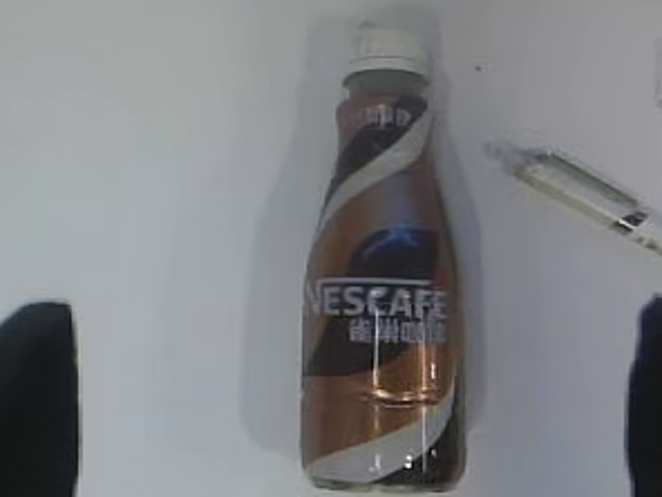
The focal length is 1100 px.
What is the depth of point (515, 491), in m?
0.420
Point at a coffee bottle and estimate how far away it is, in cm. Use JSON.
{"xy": [383, 285], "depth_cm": 37.5}
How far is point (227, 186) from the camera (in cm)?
43.4
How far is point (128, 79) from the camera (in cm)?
43.8
